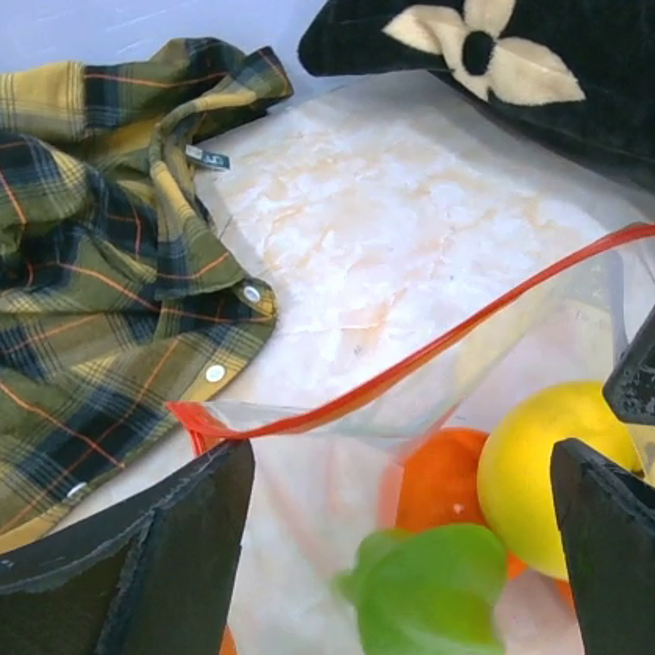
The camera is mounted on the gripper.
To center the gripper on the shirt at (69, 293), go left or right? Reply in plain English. From the hand's current position, the shirt at (69, 293) is to the left.
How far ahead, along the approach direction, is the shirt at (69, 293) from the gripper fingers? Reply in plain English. Along the gripper's pointing direction, the shirt at (69, 293) lies ahead of the fingertips by 8.1 in.
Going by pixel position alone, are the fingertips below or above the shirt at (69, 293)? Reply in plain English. In the picture, the fingertips are below the shirt at (69, 293).
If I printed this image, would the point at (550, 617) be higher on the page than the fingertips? No.
